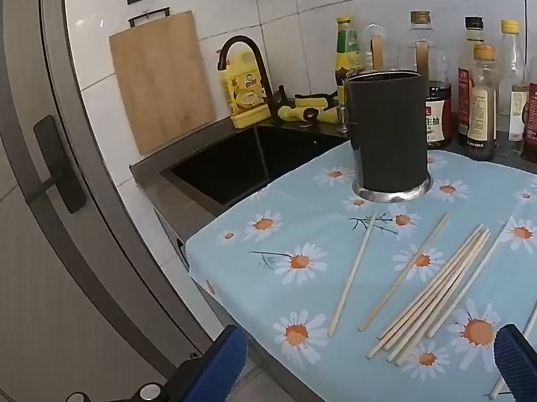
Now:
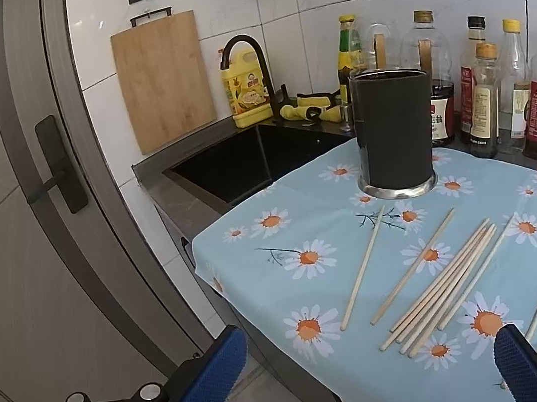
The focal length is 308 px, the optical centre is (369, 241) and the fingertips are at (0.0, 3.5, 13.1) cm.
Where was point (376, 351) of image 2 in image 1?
[362, 359]
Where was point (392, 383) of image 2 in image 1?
[378, 392]
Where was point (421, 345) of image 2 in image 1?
[409, 353]
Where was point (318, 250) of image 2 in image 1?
[309, 254]
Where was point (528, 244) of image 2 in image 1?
[523, 250]
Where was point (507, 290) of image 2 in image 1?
[499, 298]
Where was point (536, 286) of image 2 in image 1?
[529, 294]
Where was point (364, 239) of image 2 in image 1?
[355, 243]
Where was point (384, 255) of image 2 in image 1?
[376, 260]
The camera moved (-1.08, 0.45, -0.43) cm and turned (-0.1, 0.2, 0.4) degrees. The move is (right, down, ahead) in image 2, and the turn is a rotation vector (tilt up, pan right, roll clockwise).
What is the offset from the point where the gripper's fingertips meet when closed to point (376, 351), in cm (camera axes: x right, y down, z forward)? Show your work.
In image 1: (362, 359)
Lens distortion: small
Without the rotation = (362, 359) rotated by (0.1, -0.2, -0.4) degrees = (362, 358)
Parallax in x = 362 - 376 = -14 px
Pixels from centre = 362 - 369 = -7 px
Depth = (focal length * move right - pixels from centre * move ahead) / parallax = (308 * (-1.08) - (-7) * (-0.43)) / (-14) = (-332.64 - 3.01) / (-14) = -335.65 / (-14) = 24.0 cm
Right of the camera ~ 0.6 cm
Down from the camera ~ 9.0 cm
Offset = (right, down, depth) - fingertips = (0.6, 9.0, 24.0) - (0.0, 3.5, 13.1) = (0.6, 5.5, 10.9) cm
Would the fingertips close on that exact spot? no
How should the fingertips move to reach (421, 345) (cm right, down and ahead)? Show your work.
In image 1: (409, 353)
Lens distortion: too large to triangulate
Depth by eye ~ 24.2 cm
Right of the camera ~ 4.4 cm
Down from the camera ~ 8.6 cm
Offset = (right, down, depth) - fingertips = (4.4, 8.6, 24.2) - (0.0, 3.5, 13.1) = (4.4, 5.1, 11.1) cm
Would the fingertips close on that exact spot? no
